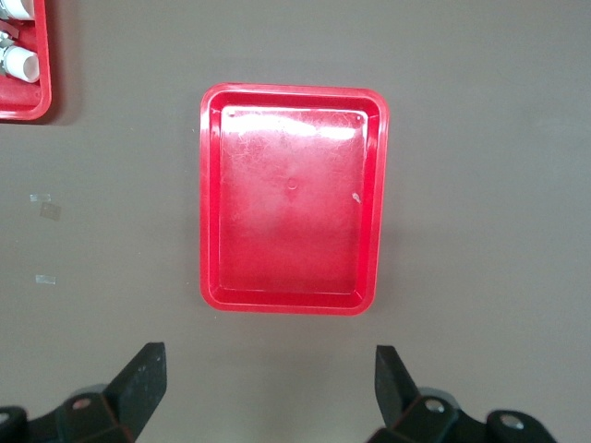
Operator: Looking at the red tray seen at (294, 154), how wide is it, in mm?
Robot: about 263 mm
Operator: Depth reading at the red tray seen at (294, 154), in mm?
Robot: about 535 mm
